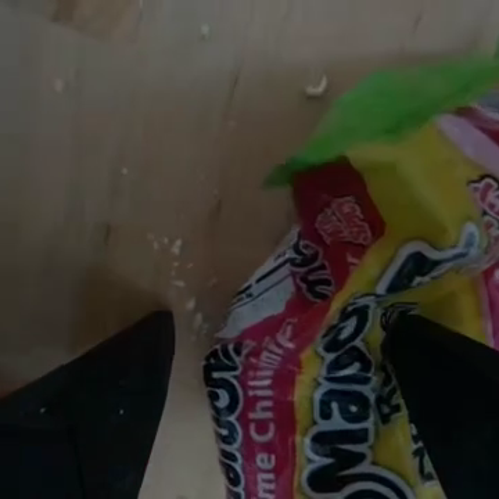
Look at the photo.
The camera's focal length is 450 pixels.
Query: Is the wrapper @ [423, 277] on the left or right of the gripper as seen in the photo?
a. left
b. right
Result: b
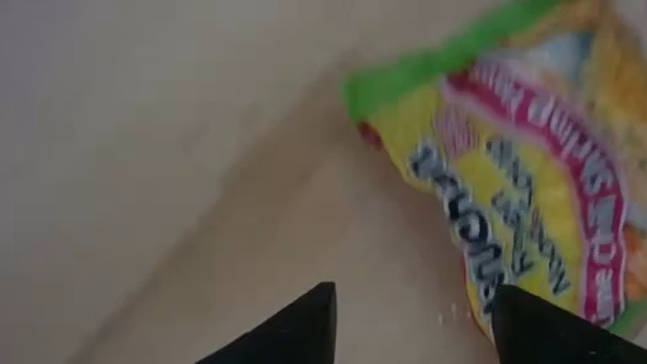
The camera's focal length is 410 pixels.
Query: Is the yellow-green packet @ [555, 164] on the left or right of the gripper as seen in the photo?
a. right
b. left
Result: a
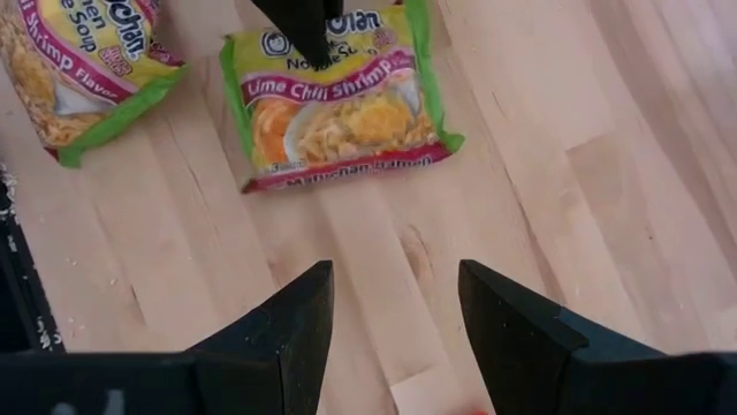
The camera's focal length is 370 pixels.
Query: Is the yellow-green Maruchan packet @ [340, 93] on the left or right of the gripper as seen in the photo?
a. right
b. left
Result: b
